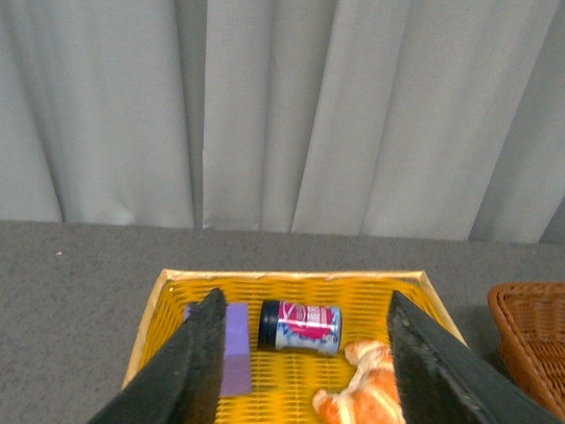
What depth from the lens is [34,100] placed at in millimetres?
486

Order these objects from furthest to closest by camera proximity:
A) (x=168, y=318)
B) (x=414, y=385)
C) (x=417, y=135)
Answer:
1. (x=417, y=135)
2. (x=168, y=318)
3. (x=414, y=385)

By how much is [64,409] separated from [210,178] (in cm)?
29.7

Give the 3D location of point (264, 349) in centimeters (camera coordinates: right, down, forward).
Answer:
(-1.8, 13.8, 41.3)

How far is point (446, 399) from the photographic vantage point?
7.3 cm

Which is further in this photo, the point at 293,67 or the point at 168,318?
the point at 293,67

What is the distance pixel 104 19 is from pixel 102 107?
10.3 cm

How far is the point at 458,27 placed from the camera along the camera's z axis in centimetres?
46.1

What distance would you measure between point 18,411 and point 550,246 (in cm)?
71.4

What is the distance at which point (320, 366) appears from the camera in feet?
1.34

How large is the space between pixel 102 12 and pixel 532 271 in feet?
2.04

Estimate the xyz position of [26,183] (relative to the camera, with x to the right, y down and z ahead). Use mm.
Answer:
(-335, -38, 528)

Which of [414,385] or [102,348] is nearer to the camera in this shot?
[414,385]

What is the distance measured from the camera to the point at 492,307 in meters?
0.42

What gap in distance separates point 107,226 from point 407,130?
1.385 feet

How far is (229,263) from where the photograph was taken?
0.53 meters

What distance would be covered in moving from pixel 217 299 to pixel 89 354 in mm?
373

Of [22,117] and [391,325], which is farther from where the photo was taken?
[22,117]

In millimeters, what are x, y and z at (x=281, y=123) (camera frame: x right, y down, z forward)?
(-2, -107, 512)

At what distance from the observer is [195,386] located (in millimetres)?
71

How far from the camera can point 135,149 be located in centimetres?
50.9

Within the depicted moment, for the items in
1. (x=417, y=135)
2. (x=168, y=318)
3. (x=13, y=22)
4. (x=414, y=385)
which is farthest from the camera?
(x=417, y=135)

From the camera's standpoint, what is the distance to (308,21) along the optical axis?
17.79 inches
